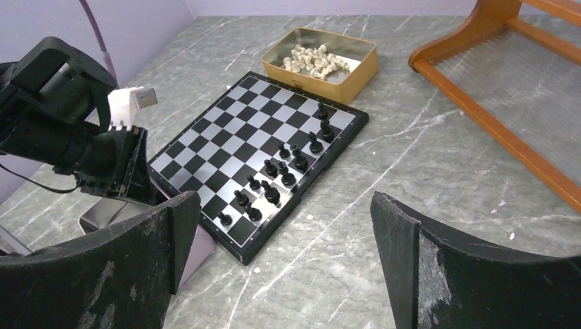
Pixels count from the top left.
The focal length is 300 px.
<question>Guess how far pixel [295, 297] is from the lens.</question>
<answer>Maybe 13.3 inches.</answer>
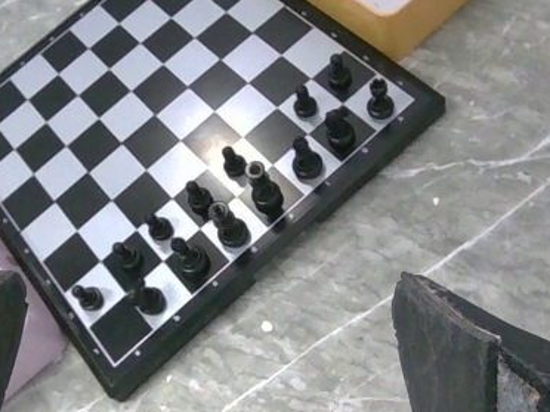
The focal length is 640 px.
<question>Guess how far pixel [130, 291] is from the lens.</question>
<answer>Maybe 14.9 inches.</answer>
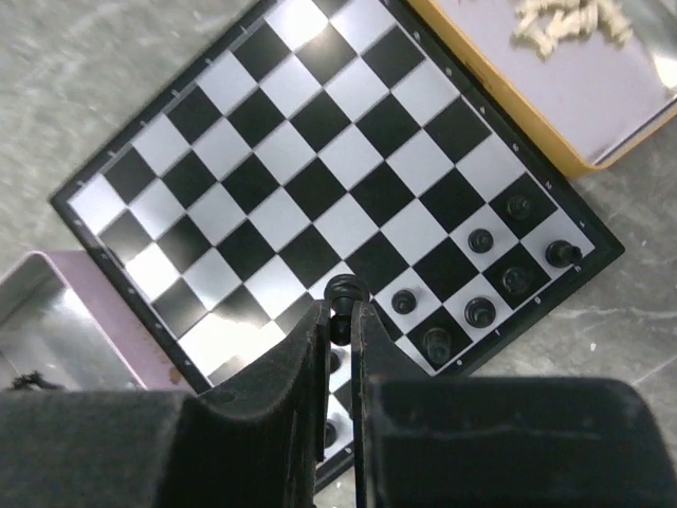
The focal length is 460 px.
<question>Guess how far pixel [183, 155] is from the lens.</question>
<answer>Maybe 12.7 inches.</answer>
